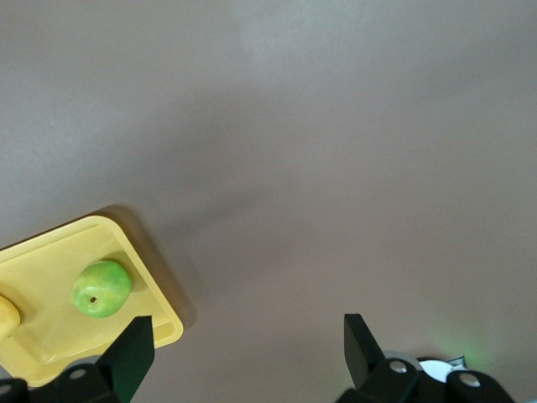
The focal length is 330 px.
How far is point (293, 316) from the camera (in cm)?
59.1
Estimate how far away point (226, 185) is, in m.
0.487
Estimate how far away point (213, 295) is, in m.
0.566
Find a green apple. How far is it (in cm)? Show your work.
Position in the image: (103, 287)
Edge pixels: (83, 270), (120, 307)
Span in the image = √((120 − 83)² + (307 − 270)²) = 52 px
Real span ≈ 7.7 cm
Distance from the camera = focal length × real span ÷ span in the image = 330 × 7.7 ÷ 52 = 48.9 cm
